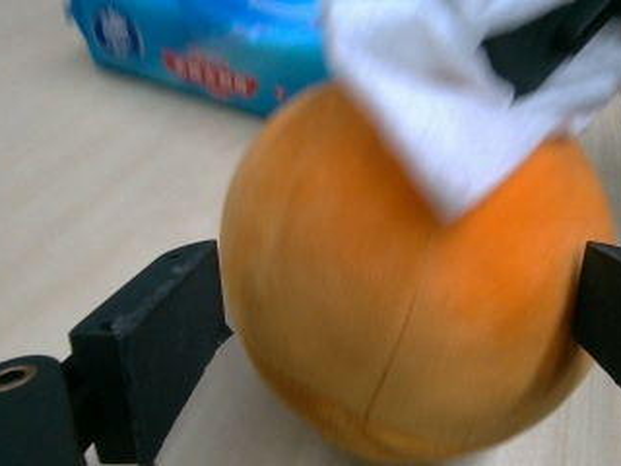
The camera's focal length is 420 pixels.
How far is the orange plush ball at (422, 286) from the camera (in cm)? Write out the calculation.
Physical size ≈ 7.9 cm
Edge pixels: (223, 240), (568, 321)
Size in pixels = √((568 − 223)² + (321 − 240)²) = 354 px
Depth = focal length × physical size ÷ size in pixels = 420 × 7.9 ÷ 354 = 9.4 cm
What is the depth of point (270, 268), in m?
0.099
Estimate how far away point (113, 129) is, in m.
0.241
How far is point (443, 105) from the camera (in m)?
0.089
